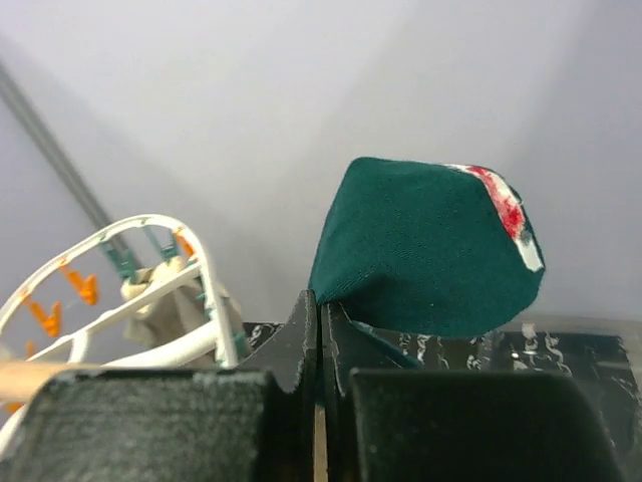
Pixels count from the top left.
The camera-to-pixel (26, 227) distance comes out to thirty-six inches.
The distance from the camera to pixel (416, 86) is twenty-three inches.
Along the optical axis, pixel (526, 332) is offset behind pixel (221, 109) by five inches.
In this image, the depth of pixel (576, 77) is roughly twenty inches.
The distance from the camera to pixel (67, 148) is thirty-five inches.
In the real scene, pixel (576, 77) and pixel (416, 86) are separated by eight inches, point to point.
